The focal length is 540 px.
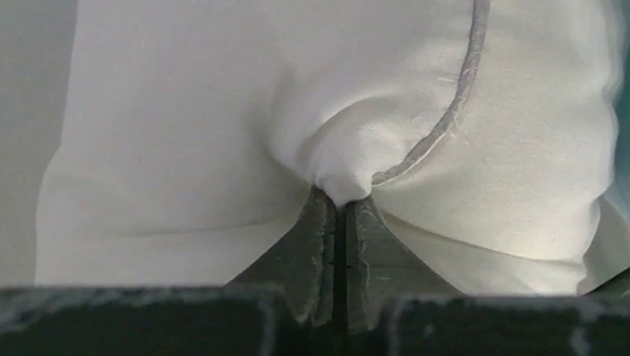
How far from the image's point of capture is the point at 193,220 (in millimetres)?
156

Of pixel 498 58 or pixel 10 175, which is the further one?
pixel 10 175

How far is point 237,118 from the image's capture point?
14.7cm

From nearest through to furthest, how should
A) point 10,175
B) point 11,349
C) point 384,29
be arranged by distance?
point 11,349 → point 384,29 → point 10,175

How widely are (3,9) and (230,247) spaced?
0.273 metres

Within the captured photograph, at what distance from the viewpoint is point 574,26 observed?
14.7cm

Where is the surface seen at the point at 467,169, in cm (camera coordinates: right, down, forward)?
(4.2, -0.2, 14.2)

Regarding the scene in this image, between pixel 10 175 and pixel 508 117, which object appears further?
pixel 10 175

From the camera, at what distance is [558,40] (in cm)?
14.6

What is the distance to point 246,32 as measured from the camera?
5.64 inches

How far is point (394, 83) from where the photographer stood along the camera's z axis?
13.5 cm

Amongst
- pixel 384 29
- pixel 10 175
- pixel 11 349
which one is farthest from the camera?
pixel 10 175

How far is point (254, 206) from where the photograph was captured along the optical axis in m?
0.152

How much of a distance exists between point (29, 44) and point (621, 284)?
0.528 meters

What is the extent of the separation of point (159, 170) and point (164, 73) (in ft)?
0.091

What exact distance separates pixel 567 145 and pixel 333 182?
7.1 centimetres

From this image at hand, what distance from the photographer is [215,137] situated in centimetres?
15.0

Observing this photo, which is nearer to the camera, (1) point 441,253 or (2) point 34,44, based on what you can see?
(1) point 441,253

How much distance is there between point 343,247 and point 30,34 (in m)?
0.313

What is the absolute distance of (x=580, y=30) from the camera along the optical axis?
14.9 cm

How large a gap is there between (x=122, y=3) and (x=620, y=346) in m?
0.162

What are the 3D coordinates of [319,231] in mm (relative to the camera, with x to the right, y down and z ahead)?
(1, 10, 108)

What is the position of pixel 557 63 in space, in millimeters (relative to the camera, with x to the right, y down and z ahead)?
(70, -33, 146)
